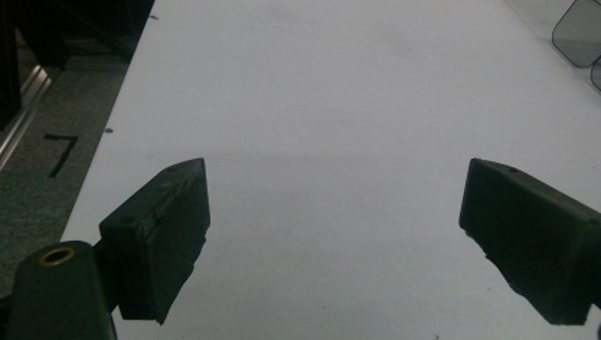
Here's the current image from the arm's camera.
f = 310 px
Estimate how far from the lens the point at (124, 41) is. about 129.4 cm
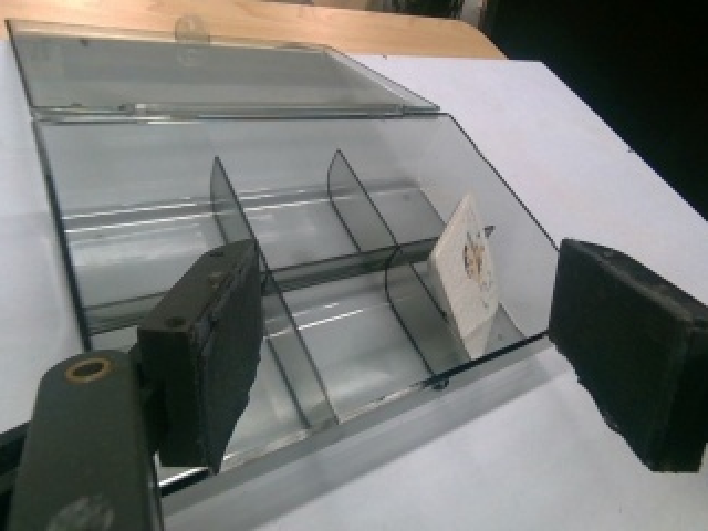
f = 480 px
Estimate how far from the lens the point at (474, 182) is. about 23.8 cm
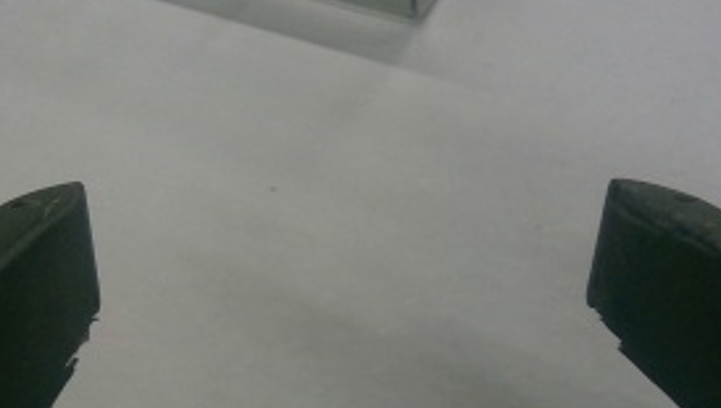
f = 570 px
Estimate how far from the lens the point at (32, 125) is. about 17.0 cm
